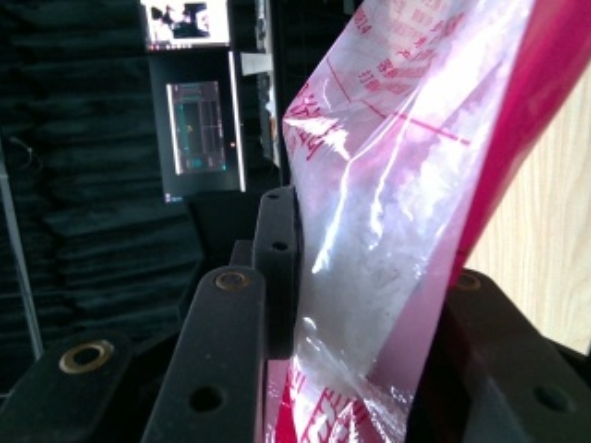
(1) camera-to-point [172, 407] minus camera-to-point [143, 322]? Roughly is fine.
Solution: -2.3 m
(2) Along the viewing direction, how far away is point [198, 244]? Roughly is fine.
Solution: 2.3 m
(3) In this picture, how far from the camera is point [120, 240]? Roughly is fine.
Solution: 2.2 m
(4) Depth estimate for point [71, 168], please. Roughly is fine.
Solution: 2.2 m
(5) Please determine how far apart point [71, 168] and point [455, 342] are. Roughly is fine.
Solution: 2.4 m
